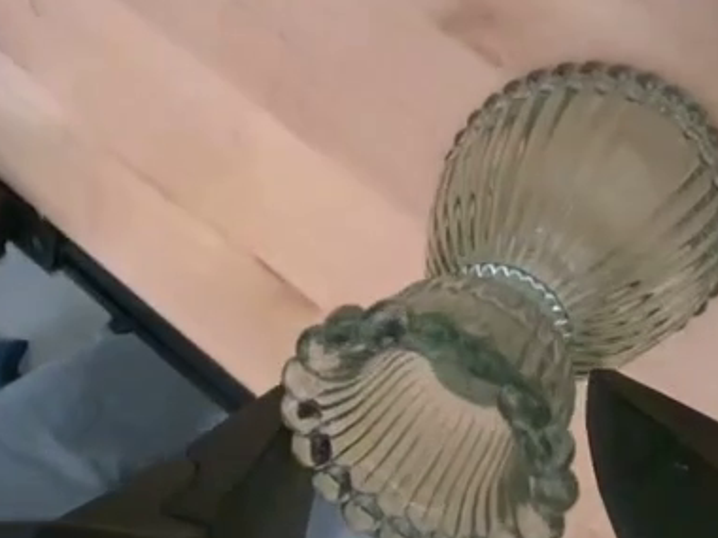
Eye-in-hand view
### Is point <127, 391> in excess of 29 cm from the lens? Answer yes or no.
yes

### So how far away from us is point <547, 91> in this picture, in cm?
It's 12.4 cm away.

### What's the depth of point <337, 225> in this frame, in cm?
Roughly 17.8 cm from the viewpoint.

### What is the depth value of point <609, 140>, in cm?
It's about 11.4 cm away.

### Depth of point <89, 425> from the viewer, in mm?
643 mm from the camera.

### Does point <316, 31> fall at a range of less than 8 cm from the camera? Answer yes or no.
no

